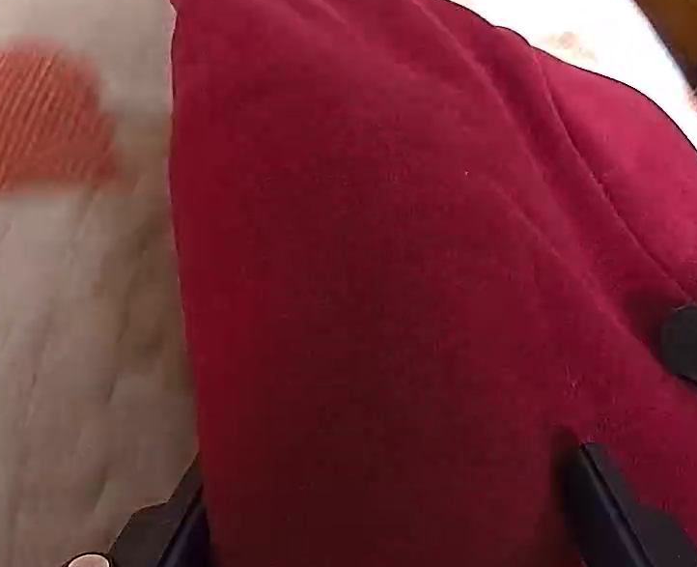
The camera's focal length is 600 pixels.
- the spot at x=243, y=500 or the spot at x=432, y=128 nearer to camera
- Closer: the spot at x=243, y=500
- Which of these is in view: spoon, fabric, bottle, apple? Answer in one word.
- Fabric
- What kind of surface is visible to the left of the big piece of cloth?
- It is a pale, quilted-looking fabric surface with an orange patterned patch.
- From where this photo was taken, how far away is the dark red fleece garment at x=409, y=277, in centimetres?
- Somewhere near 11.7 cm.
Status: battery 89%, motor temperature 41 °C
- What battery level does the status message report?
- 89%
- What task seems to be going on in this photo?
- Handling or folding cloth
